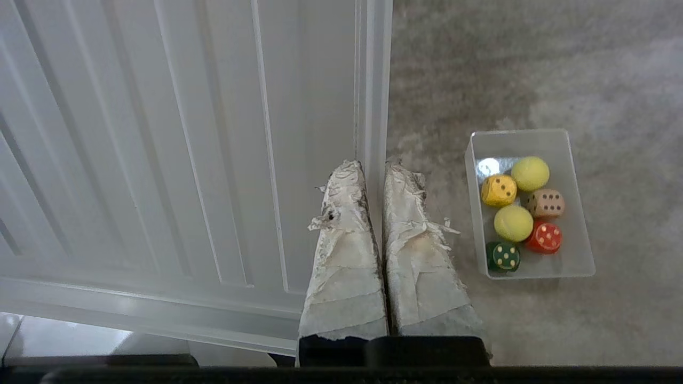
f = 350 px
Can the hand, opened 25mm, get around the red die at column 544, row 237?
No.
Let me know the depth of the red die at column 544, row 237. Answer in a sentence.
That's 607mm.
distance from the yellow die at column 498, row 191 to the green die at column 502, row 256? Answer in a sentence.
It's about 118mm.
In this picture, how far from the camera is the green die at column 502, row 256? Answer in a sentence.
I'd say 601mm.
